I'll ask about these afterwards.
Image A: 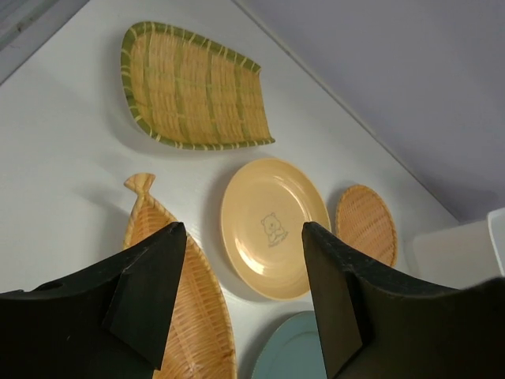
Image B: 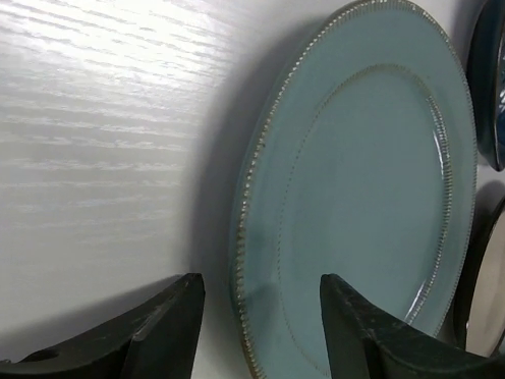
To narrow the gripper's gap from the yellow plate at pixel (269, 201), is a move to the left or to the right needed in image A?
right
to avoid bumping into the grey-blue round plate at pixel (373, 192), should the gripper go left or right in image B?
left
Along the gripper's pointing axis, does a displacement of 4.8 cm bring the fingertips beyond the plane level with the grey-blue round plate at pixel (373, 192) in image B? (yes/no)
no
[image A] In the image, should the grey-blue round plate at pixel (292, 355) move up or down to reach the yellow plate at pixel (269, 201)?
up
